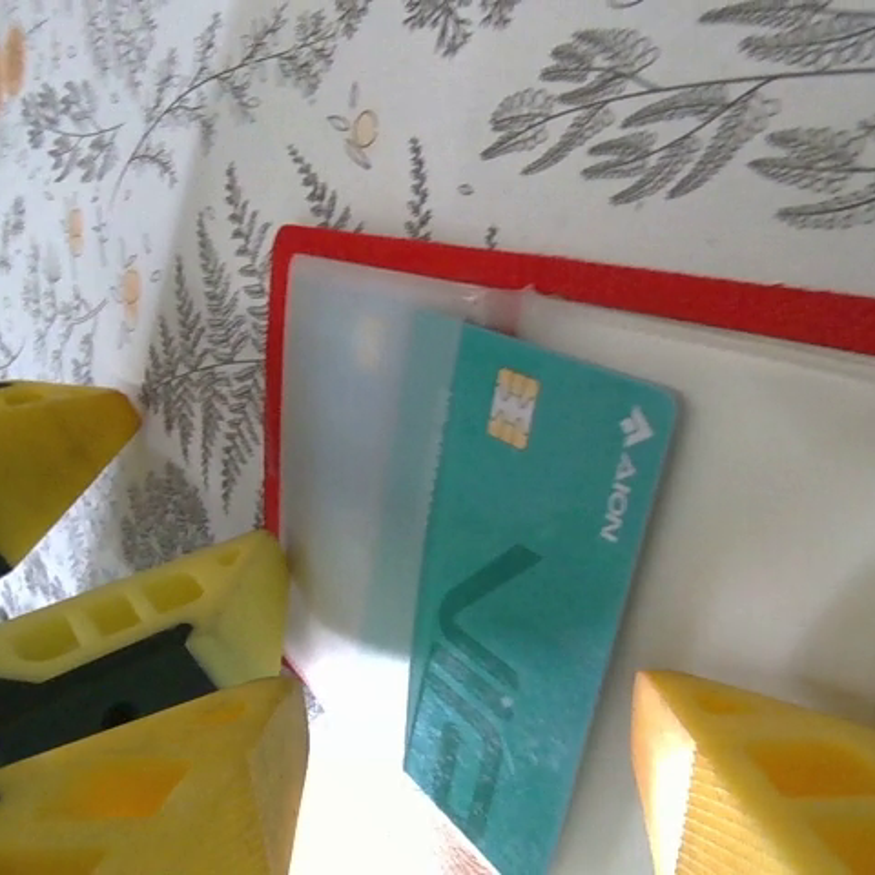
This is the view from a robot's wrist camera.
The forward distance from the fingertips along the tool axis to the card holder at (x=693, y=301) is 2.6 centimetres.
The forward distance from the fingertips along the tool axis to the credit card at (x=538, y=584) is 2.3 centimetres.
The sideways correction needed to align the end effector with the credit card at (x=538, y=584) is 1.1 centimetres right.
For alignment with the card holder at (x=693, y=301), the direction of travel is right.
